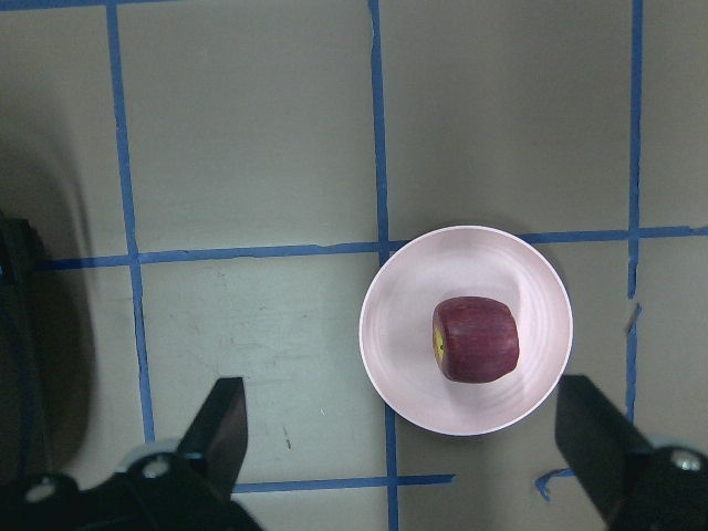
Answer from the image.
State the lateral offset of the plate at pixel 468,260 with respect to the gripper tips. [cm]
From here, 8.1 centimetres to the right.
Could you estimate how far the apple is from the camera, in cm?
About 42.2 centimetres.
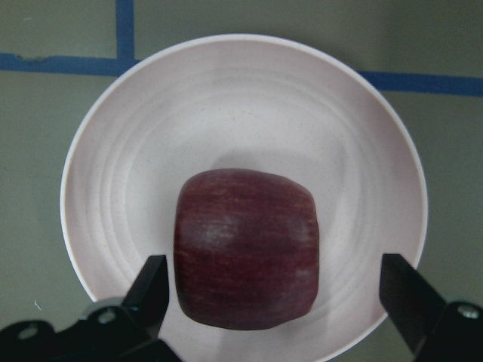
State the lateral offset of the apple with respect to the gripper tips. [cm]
From here, 1.1 centimetres to the left.
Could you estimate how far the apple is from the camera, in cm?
About 14.1 centimetres.
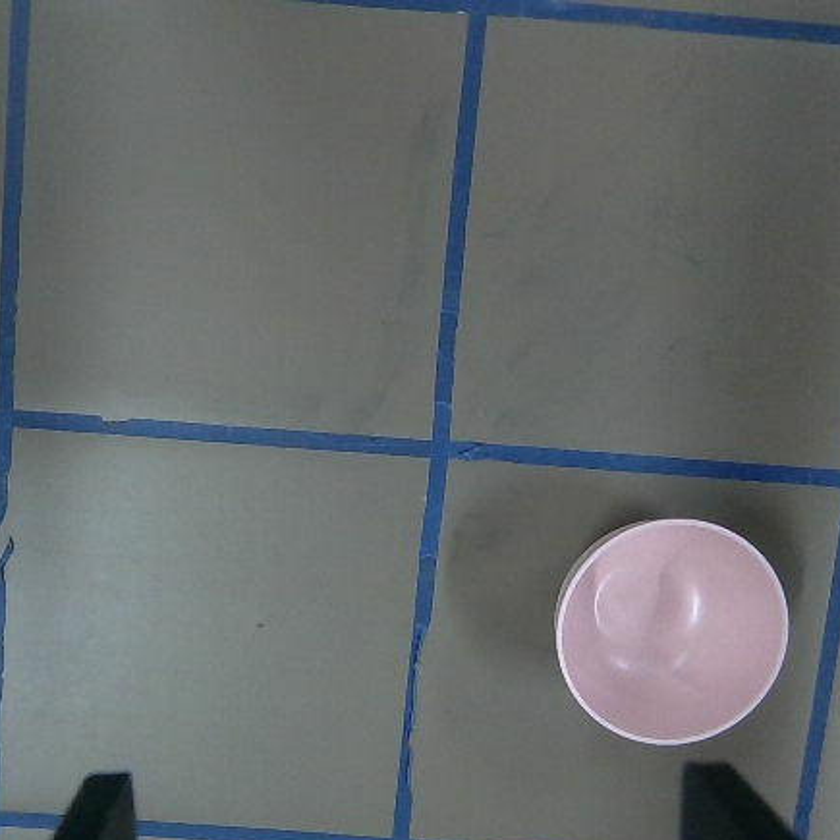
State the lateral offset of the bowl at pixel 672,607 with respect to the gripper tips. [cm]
From here, 17.7 centimetres to the right.
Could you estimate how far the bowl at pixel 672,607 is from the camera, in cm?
About 51.0 centimetres.
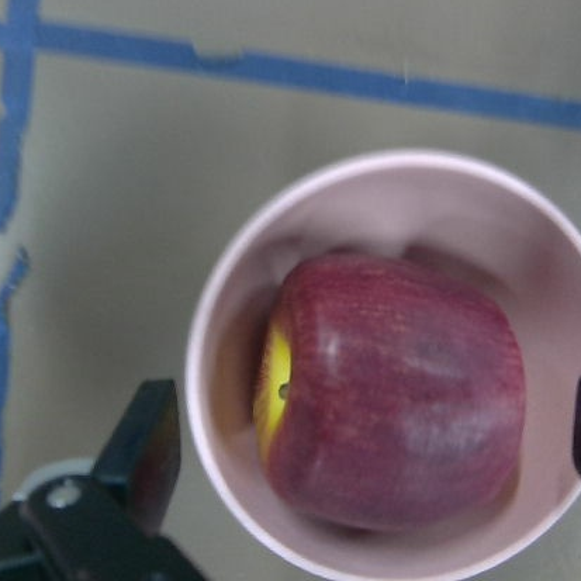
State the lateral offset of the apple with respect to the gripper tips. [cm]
From here, 0.4 centimetres to the right.
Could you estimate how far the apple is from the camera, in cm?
About 16.5 centimetres.
